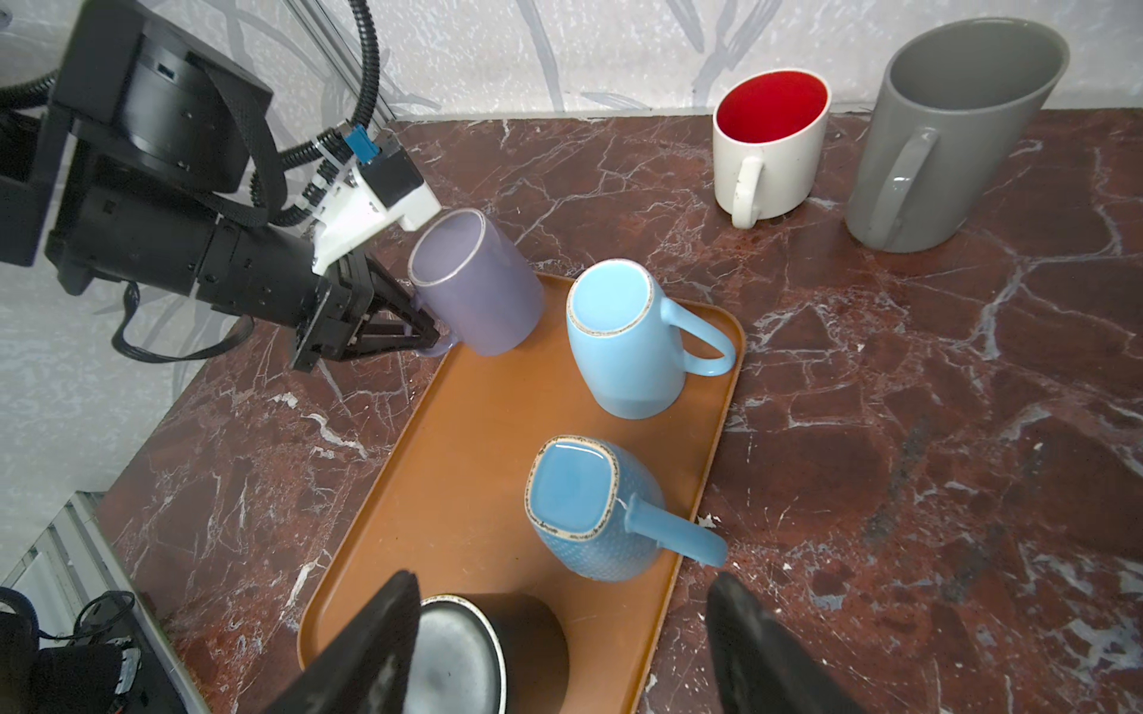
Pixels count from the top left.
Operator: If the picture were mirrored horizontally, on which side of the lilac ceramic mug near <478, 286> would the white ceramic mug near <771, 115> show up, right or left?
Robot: Left
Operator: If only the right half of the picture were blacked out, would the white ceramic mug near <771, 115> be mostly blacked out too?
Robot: Yes
